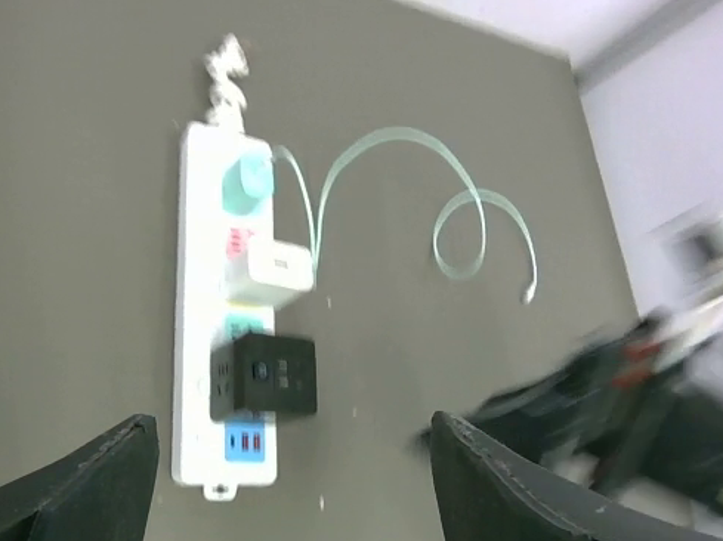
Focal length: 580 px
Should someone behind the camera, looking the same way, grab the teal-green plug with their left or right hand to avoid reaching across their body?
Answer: left
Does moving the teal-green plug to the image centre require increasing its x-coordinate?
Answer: yes
